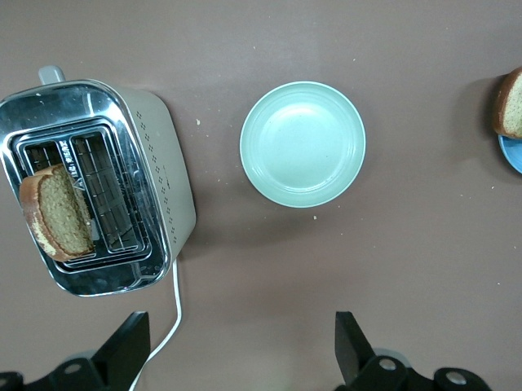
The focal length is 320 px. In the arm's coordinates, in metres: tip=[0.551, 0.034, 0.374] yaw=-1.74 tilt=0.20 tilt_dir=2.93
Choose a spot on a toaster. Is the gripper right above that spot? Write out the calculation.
Toaster: pixel (159, 175)
Going straight down, the gripper lands at: (258, 173)
Gap right in the picture ~ -0.117 m
Gap up in the picture ~ 0.029 m
Picture right, in the arm's axes = (cos(yaw), sin(yaw)) = (cos(-1.74), sin(-1.74)) = (-0.168, -0.986)
Picture up, in the arm's axes = (-sin(yaw), cos(yaw)) = (0.986, -0.168)
Move = gap right * picture right + gap up * picture up = -0.117 * (-0.168, -0.986) + 0.029 * (0.986, -0.168) = (0.048, 0.110) m
New position = tip + move = (0.551, 0.034) + (0.048, 0.110) = (0.599, 0.144) m
Length of the move = sqrt(0.048**2 + 0.110**2) = 0.120 m
Lined up (within 0.02 m)? 0.120 >= 0.02, so no
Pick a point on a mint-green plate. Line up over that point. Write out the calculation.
Mint-green plate: pixel (302, 143)
Going straight down, the gripper lands at: (258, 173)
Gap right in the picture ~ 0.072 m
Gap up in the picture ~ 0.047 m
Picture right, in the arm's axes = (cos(yaw), sin(yaw)) = (cos(-1.74), sin(-1.74)) = (-0.168, -0.986)
Picture up, in the arm's axes = (-sin(yaw), cos(yaw)) = (0.986, -0.168)
Move = gap right * picture right + gap up * picture up = 0.072 * (-0.168, -0.986) + 0.047 * (0.986, -0.168) = (0.034, -0.079) m
New position = tip + move = (0.551, 0.034) + (0.034, -0.079) = (0.585, -0.045) m
Length of the move = sqrt(0.034**2 + (-0.079)**2) = 0.086 m
Lined up already (within 0.02 m)? 0.086 >= 0.02, so no
